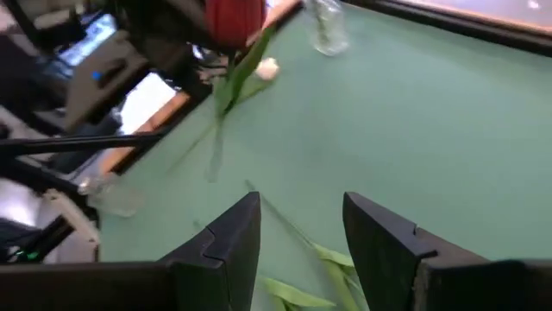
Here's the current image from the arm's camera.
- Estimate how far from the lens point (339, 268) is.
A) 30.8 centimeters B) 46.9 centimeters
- A
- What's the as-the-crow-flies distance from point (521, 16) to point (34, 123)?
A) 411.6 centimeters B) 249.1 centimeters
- B
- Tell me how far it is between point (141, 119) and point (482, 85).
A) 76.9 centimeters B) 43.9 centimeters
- A
